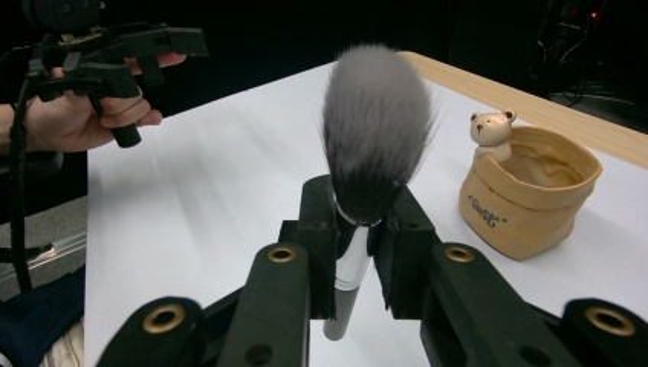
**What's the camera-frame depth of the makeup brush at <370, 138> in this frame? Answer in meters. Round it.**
0.05 meters.

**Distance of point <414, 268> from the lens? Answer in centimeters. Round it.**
8 centimeters.

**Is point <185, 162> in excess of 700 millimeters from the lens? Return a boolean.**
False

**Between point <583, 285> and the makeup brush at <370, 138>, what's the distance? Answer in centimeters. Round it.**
28 centimeters.

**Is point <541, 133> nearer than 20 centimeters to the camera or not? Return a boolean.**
False

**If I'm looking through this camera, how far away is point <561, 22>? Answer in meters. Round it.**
1.51 meters.

